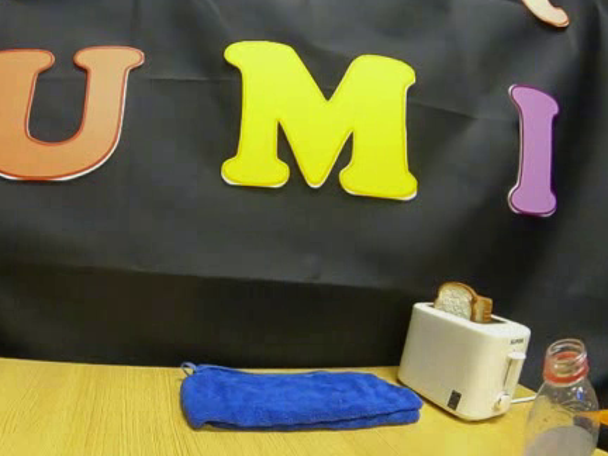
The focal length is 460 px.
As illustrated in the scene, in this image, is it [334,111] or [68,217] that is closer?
[68,217]

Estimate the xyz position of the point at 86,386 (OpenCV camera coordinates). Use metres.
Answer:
(-0.295, 0.251, 0.535)

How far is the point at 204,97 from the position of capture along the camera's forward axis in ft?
2.330

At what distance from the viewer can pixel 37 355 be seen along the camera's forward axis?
0.607 metres

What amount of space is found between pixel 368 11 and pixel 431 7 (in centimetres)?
16.6

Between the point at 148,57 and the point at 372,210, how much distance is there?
1.564 feet

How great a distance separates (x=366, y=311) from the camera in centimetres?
76.1

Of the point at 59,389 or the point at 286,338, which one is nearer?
the point at 59,389

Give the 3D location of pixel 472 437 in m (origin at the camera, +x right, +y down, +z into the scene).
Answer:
(0.261, 0.303, 0.541)

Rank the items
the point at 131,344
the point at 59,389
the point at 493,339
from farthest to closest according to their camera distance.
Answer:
the point at 131,344
the point at 493,339
the point at 59,389

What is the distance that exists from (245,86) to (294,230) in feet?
0.921

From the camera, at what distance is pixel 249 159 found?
2.345 ft

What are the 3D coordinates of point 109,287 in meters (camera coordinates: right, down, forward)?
(-0.298, 0.103, 0.639)

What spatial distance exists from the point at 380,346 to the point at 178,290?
378mm

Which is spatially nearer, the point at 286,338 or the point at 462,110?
the point at 286,338

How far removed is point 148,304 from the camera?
0.657m

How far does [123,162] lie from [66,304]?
27.5cm

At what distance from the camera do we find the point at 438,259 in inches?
31.23

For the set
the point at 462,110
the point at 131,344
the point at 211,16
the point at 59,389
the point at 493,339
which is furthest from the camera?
the point at 462,110

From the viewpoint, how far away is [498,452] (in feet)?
1.638

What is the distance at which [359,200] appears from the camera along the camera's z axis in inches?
29.80

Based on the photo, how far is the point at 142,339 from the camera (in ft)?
2.159

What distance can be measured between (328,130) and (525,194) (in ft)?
1.392
